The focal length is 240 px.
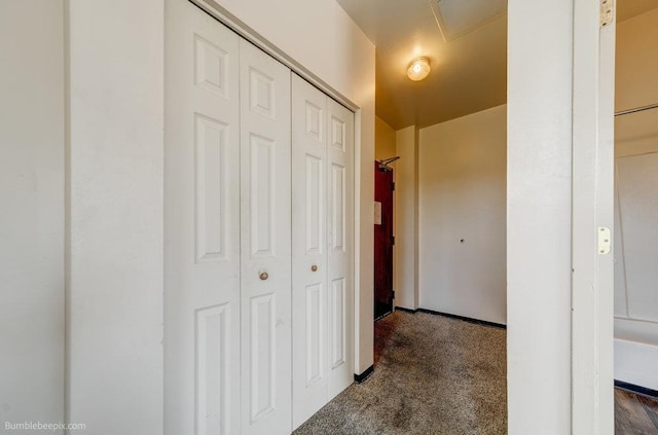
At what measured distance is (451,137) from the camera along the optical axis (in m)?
3.32

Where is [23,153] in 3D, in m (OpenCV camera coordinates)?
(-0.82, -0.17, 0.64)

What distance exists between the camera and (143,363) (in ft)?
2.55

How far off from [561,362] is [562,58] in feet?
2.63

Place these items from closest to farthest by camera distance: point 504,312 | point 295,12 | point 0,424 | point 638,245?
point 0,424
point 295,12
point 638,245
point 504,312

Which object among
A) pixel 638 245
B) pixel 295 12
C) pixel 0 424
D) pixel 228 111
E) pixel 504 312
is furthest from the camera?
pixel 504 312

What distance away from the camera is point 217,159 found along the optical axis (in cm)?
104

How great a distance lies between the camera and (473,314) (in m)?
3.08

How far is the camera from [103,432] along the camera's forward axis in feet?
2.31

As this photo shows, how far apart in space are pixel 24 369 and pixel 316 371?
4.14 ft

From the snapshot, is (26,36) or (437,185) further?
(437,185)

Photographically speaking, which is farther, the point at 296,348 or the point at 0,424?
the point at 296,348

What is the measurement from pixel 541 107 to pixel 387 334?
2.61 m

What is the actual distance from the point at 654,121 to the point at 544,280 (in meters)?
2.46

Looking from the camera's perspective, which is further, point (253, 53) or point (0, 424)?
point (253, 53)

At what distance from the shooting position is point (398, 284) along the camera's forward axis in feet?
11.7

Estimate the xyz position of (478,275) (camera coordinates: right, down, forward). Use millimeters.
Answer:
(1918, 738, 3062)

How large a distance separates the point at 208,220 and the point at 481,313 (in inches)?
133

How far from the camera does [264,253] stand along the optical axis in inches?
48.2

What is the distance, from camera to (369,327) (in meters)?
1.94

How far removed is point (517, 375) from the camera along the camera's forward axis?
0.68m

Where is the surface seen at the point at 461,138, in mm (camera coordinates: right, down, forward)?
(1793, -1074, 3242)

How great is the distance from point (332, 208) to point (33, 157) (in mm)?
1297
